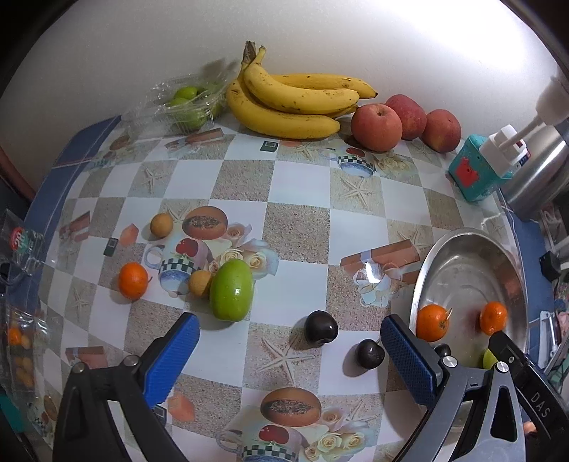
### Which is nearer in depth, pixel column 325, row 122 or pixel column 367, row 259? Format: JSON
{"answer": "pixel column 367, row 259"}

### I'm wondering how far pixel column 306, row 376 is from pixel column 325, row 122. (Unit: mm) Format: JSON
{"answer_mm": 293}

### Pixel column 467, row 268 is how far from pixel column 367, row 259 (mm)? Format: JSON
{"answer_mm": 147}

